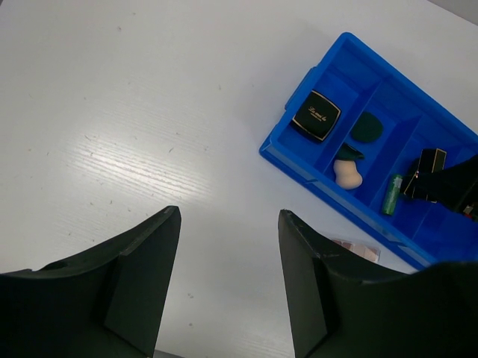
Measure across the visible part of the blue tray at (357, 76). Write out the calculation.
True span ≈ 20.6 cm
Opposite edges: (352, 221), (438, 104)
Span in pixels = √((438 - 352)² + (221 - 104)²) = 145 px
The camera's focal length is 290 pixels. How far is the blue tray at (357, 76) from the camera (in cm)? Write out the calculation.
Depth = focal length · true span / span in pixels = 290 · 20.6 / 145 = 41.2 cm
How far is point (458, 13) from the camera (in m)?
0.52
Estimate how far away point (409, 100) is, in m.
0.43
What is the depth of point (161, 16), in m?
0.44
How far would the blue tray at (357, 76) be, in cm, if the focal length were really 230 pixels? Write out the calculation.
Depth = focal length · true span / span in pixels = 230 · 20.6 / 145 = 32.7 cm
